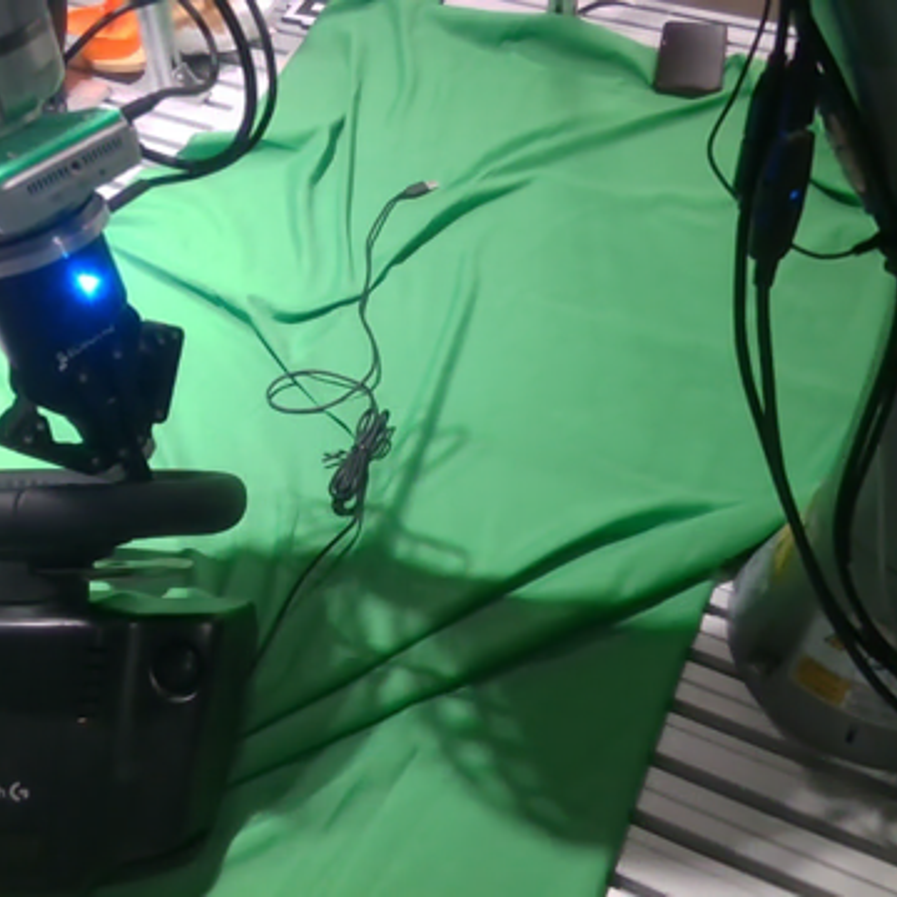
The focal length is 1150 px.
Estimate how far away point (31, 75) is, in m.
0.528
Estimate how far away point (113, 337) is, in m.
0.643
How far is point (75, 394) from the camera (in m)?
0.628
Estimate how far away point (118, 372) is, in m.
0.642
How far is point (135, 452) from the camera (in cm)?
67.5
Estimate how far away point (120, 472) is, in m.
0.672
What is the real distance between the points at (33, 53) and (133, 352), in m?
0.182
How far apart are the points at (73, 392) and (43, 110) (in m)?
0.149
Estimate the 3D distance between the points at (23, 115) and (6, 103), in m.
0.026
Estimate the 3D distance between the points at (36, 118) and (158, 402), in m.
0.183
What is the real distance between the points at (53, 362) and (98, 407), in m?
0.037
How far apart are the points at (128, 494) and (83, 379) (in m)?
0.088
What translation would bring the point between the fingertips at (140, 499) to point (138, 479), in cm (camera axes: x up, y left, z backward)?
1.2, 0.1, 0.5
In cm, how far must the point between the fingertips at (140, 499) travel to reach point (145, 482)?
1.5
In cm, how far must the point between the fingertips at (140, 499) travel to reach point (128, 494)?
1.8
